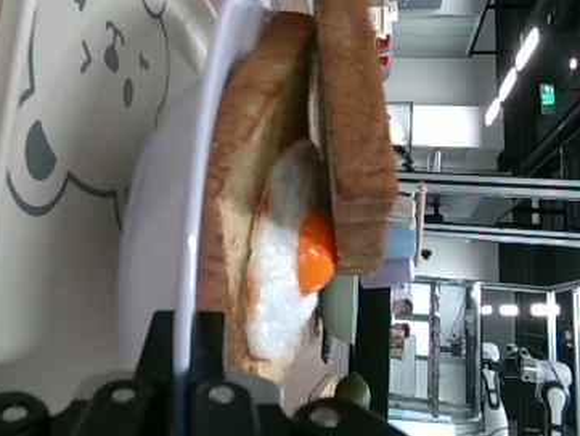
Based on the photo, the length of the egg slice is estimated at 74 mm.
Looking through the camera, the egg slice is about 205 mm away.
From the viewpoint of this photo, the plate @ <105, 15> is 210 mm away.
